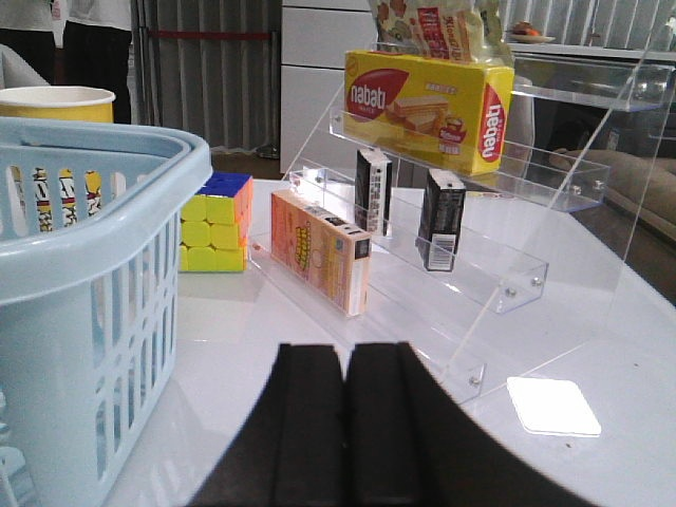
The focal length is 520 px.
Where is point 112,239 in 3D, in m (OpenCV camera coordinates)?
(-0.089, -0.001, 0.210)

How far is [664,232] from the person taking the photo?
44.22 inches

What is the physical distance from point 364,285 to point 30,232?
0.28 metres

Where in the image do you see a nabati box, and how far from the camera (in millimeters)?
[428,106], 478 millimeters

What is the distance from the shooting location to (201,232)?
1.818ft

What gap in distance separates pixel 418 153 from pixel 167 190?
0.977ft

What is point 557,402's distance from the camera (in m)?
0.41

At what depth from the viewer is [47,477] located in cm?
25.0

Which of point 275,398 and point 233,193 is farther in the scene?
point 233,193

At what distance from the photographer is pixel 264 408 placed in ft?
0.29

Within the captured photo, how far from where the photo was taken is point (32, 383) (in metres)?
0.22

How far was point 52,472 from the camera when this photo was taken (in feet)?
0.82

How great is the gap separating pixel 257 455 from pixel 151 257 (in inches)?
9.48

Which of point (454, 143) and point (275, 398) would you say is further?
point (454, 143)

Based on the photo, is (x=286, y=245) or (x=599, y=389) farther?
(x=286, y=245)

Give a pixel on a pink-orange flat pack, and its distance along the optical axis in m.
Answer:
(318, 252), 0.517 m

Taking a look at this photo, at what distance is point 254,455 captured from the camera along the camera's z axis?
7.7 centimetres

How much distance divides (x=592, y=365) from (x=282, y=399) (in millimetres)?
441

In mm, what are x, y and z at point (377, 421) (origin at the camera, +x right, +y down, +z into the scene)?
(7, 30, 87)
